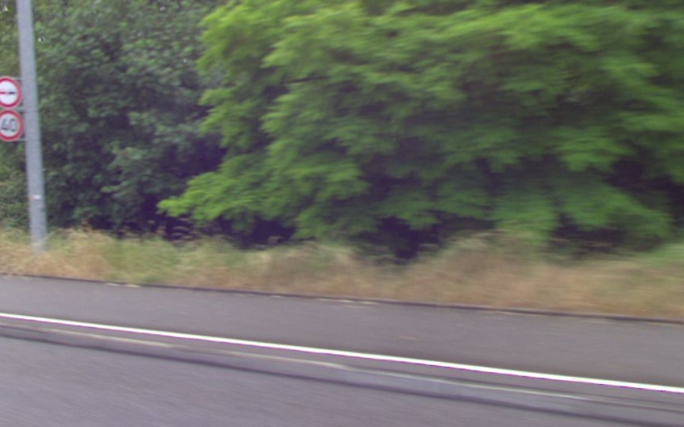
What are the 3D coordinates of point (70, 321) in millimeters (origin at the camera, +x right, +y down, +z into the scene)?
(-3375, 1306, 9497)

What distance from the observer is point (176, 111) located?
16.9 m

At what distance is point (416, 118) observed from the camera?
1092 centimetres

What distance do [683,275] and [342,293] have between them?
387cm

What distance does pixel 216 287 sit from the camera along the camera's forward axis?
37.2ft

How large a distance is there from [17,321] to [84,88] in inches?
327

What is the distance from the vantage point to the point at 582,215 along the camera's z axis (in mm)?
10799

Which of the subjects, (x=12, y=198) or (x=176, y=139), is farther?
(x=12, y=198)

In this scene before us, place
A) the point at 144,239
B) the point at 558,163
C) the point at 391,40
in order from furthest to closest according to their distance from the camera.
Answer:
1. the point at 144,239
2. the point at 558,163
3. the point at 391,40

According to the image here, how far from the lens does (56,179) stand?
1654cm

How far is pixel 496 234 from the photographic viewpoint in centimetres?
1052

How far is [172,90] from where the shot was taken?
52.8 ft

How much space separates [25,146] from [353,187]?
31.4 ft

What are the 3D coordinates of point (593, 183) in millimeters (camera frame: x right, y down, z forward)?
(3253, -384, 11095)

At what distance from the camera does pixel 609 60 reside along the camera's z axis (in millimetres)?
10067

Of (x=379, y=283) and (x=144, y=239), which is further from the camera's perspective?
(x=144, y=239)

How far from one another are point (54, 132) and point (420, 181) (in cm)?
871

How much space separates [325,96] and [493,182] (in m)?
3.21

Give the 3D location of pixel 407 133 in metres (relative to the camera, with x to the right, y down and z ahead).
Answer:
(0.97, -1.19, 12.52)

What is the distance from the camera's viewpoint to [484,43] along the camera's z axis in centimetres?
998

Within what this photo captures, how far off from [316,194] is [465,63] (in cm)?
311

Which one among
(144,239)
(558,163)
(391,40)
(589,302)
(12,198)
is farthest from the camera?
(12,198)

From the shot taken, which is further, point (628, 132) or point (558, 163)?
point (558, 163)
